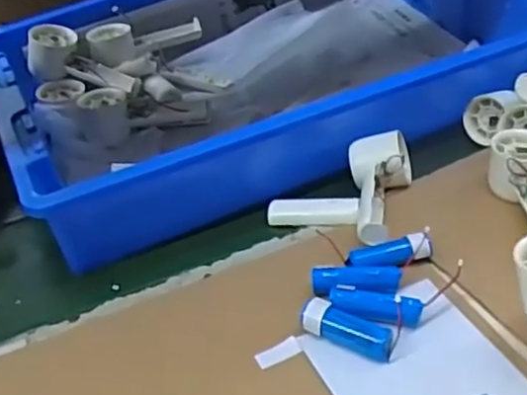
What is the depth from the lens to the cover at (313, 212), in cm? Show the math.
Edge pixels: (266, 212), (358, 211)
Real span across the view: about 9.2 cm
Apparent span = sqrt((358 - 266)^2 + (212 - 211)^2) = 92 px
Focal length: about 650 px
Depth = focal length * real span / apparent span = 650 * 9.2 / 92 = 65.0 cm
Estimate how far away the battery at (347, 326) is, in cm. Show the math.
Edge pixels: (302, 311), (392, 349)
Real span across the view: about 7.6 cm
Apparent span = sqrt((392 - 302)^2 + (349 - 311)^2) = 98 px
Depth = focal length * real span / apparent span = 650 * 7.6 / 98 = 50.4 cm
